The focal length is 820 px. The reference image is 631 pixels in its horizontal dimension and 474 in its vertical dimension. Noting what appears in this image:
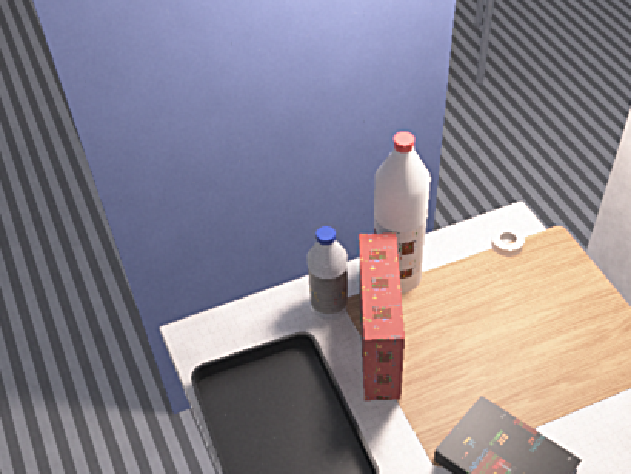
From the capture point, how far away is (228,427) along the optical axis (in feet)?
4.18

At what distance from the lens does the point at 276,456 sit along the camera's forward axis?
1234 millimetres

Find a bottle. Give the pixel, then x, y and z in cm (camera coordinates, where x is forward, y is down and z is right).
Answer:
[403, 206], at (129.8, -4.7, 14.0)

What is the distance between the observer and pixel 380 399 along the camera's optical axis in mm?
1293

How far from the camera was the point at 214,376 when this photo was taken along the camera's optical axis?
1343mm

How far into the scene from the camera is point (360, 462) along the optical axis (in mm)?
1219

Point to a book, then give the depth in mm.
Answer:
[507,460], 1171 mm

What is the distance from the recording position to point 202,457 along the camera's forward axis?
6.835ft

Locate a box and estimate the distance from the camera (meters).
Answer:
[380, 317], 1.206 meters

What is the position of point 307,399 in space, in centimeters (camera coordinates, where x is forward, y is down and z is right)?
(130.3, 26.0, -1.4)

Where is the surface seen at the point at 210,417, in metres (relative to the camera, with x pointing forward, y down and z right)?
(1.288, 0.284, -0.166)

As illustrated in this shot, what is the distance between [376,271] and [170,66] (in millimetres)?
538

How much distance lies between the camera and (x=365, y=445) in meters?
1.20

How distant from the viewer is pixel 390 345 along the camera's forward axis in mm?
1189

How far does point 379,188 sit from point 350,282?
0.24 meters

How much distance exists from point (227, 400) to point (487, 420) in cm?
41.3
